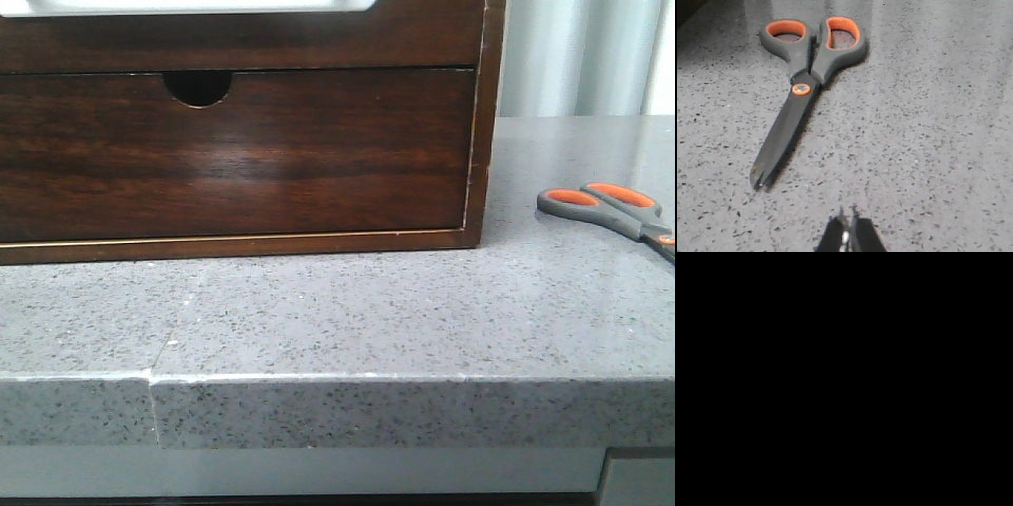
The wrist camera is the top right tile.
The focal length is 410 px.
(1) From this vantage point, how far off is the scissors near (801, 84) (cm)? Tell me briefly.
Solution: About 24.0 centimeters.
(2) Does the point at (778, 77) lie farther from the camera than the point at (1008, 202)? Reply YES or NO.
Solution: YES
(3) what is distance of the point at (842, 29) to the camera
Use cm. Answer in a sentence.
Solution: The depth is 32.4 centimeters.
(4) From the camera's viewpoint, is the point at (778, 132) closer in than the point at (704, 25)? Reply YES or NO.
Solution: YES
